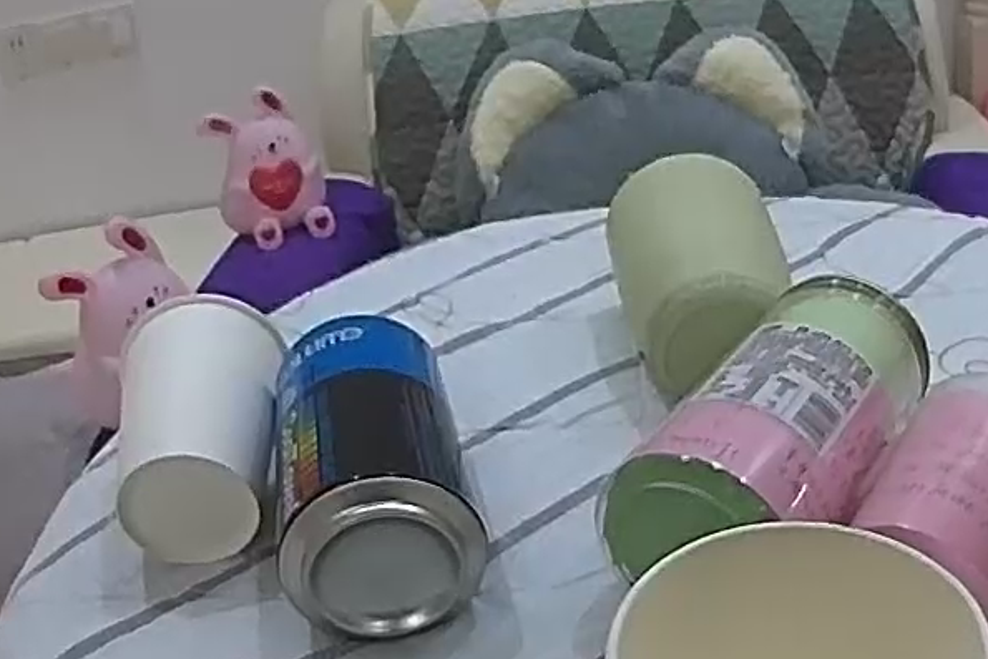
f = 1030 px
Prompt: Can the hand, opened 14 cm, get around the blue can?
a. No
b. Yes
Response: b.

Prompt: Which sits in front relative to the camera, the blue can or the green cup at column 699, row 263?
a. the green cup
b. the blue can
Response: b.

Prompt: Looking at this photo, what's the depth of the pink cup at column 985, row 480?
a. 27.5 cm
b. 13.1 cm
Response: a.

